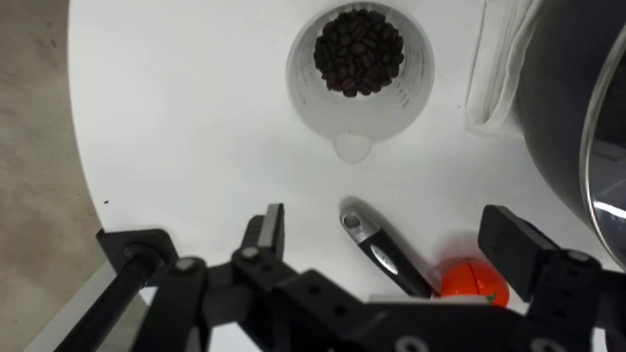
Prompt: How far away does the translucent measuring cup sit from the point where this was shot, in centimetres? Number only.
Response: 29.8

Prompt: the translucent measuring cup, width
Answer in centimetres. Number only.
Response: 11.4

